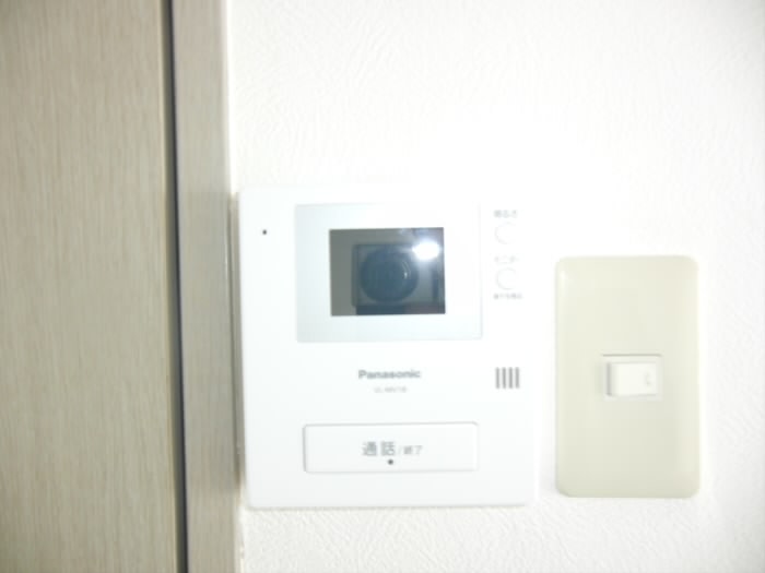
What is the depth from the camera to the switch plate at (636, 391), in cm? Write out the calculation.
Opposite edges: (629, 256), (627, 498)
True span parallel to the image plane ~ 11.8 cm
Apparent span = sqrt((629 - 627)**2 + (498 - 256)**2) = 242 px
Focal length ~ 530 px
Distance = focal length * true span / apparent span = 530 * 11.8 / 242 = 25.8 cm
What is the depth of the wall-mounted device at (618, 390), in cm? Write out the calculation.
Opposite edges: (625, 256), (628, 497)
True span parallel to the image plane ~ 11.7 cm
Apparent span = sqrt((628 - 625)**2 + (497 - 256)**2) = 241 px
Distance = focal length * true span / apparent span = 530 * 11.7 / 241 = 25.7 cm
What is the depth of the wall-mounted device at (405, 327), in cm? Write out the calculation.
Opposite edges: (389, 186), (389, 507)
True span parallel to the image plane ~ 15.1 cm
Apparent span = 507 - 186 = 321 px
Distance = focal length * true span / apparent span = 530 * 15.1 / 321 = 24.9 cm
